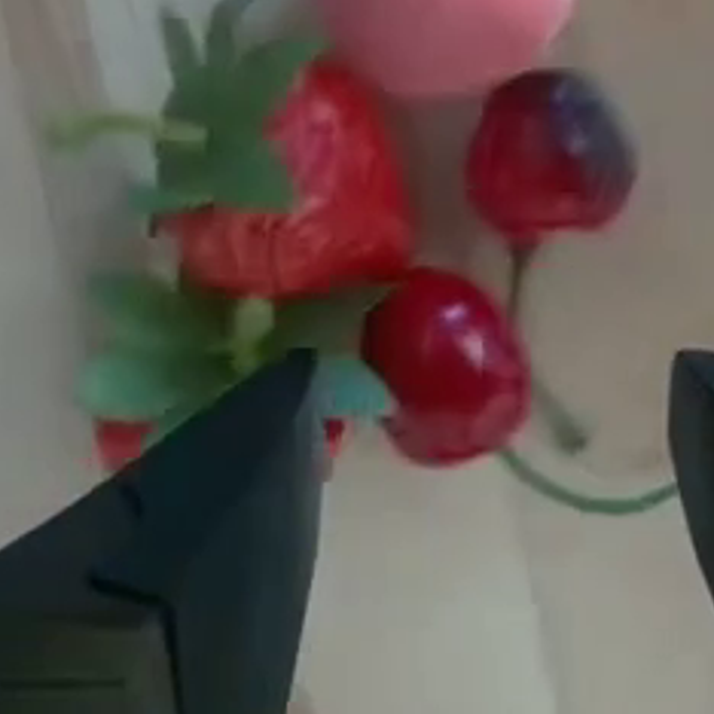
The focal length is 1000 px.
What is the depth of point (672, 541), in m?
0.148
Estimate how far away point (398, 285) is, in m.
0.128
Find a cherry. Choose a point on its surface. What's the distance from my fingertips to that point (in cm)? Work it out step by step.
Where the fingertips would meet: pixel (525, 389), depth ≈ 10.9 cm
Cherry: pixel (443, 352), depth ≈ 12.5 cm
Forward = object depth - fingertip depth = 12.5 - 10.9 = 1.6 cm
Right of the fingertips ≈ -0.9 cm
Down from the fingertips ≈ -0.2 cm
Total distance = √(forward² + right² + down²) = √(1.6² + (-0.9)² + (-0.2)²) = 1.8 cm
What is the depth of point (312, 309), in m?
0.124
